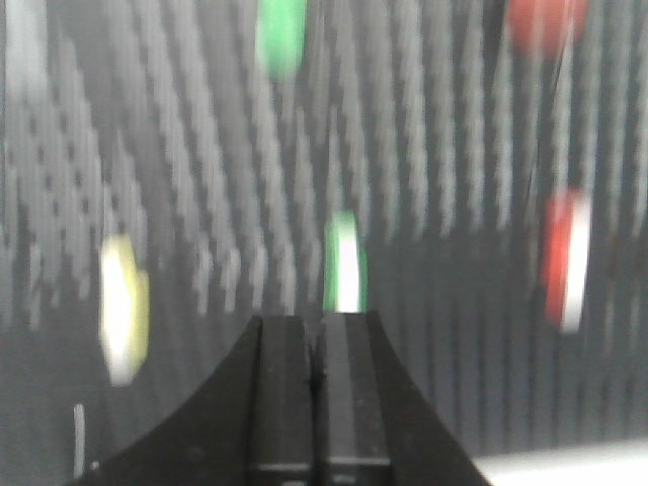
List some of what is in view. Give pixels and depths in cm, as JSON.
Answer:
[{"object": "blurred pegboard", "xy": [201, 201], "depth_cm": 27.7}]

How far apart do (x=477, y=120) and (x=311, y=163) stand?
3.66 inches

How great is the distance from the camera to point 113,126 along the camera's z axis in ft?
0.86

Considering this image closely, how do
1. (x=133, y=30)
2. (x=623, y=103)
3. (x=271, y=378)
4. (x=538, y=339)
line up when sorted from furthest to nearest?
1. (x=538, y=339)
2. (x=623, y=103)
3. (x=133, y=30)
4. (x=271, y=378)

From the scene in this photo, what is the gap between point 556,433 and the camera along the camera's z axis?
0.33 metres

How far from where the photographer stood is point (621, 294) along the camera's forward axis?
306 millimetres

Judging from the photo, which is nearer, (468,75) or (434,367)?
(468,75)

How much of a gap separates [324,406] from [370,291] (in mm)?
216

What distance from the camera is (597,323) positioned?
1.021 ft

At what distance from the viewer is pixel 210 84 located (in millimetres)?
261

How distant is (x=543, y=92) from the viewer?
27.2 centimetres

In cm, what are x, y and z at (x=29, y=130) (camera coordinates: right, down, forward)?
(-14.9, -4.7, 26.3)

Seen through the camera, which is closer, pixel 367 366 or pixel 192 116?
pixel 367 366

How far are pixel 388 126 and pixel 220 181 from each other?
9.7cm

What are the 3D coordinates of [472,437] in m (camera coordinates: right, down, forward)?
(0.105, 0.144, 0.332)

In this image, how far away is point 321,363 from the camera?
0.09m

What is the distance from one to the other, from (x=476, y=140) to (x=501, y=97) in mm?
26

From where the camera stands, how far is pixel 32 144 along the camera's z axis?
0.26 metres
